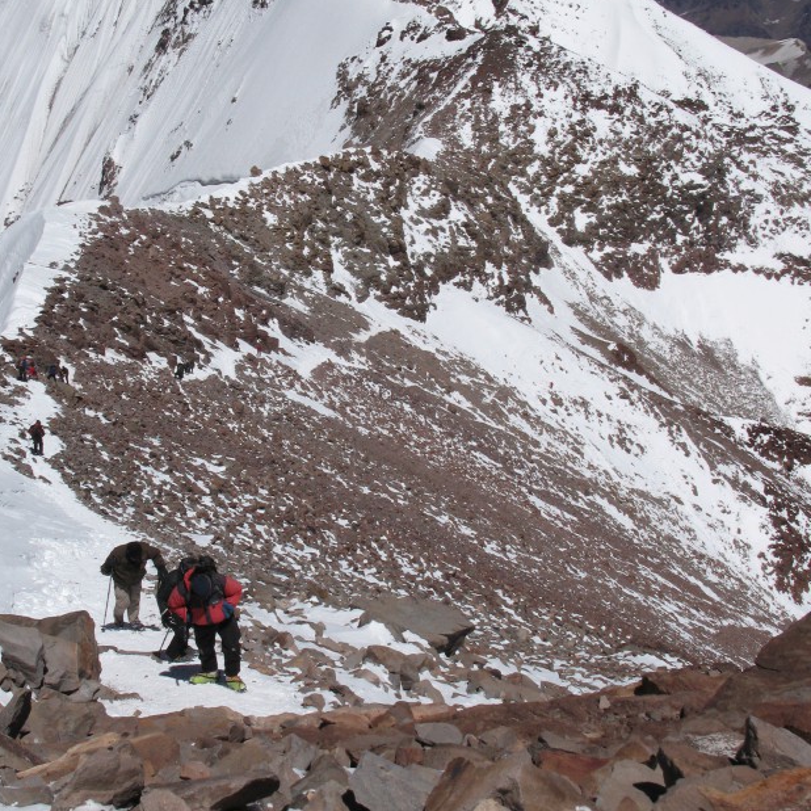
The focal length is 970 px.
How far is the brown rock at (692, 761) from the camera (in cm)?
546.9
